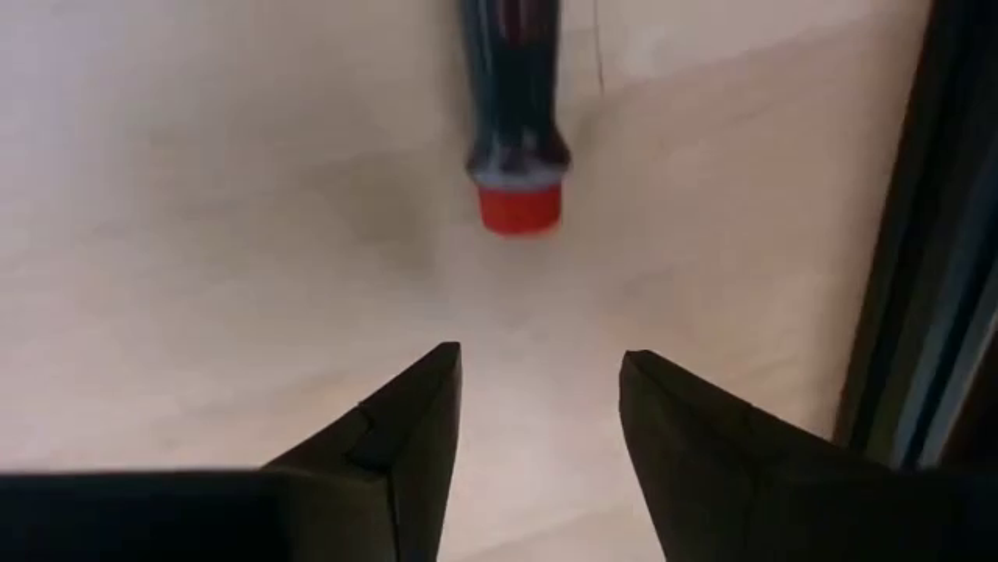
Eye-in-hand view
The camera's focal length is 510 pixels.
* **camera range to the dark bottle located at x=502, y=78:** 8 cm
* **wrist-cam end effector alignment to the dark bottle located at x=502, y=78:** 1 cm left, then 6 cm up
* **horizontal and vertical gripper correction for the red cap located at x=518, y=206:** 1 cm left, then 4 cm up
